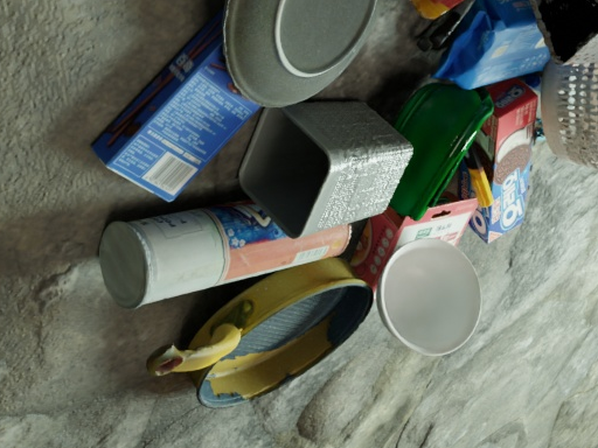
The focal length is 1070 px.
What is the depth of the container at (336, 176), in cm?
92.7
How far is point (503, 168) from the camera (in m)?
1.119
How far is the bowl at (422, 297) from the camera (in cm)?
109.8
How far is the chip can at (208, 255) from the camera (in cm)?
91.8
